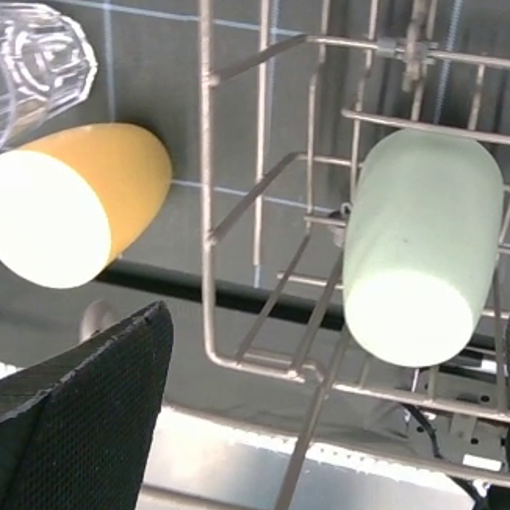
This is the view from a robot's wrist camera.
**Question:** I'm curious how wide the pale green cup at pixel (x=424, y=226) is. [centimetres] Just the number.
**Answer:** 6.5

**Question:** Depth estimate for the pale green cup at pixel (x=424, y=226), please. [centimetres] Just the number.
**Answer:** 25.2

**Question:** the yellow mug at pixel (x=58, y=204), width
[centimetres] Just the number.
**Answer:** 8.0

